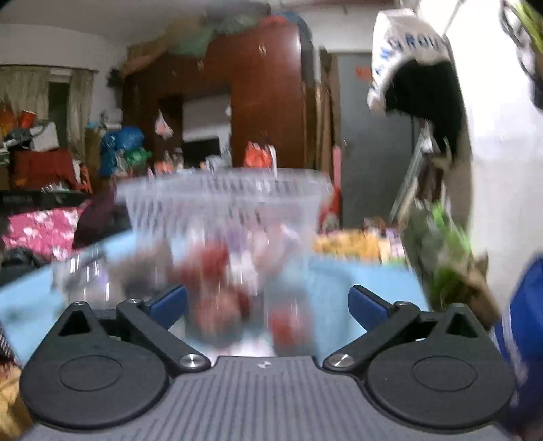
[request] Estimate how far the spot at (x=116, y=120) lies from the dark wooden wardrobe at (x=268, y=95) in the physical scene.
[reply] Approx. 2.47 m.
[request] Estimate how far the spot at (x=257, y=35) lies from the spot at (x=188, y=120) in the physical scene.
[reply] Approx. 1.60 m.
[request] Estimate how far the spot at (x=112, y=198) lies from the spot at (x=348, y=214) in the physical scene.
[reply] Approx. 2.23 m.
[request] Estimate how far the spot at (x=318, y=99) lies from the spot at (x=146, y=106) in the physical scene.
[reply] Approx. 2.23 m.
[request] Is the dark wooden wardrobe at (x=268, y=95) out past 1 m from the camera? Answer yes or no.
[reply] Yes.
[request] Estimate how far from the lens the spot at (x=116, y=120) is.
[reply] Approx. 3.11 m.
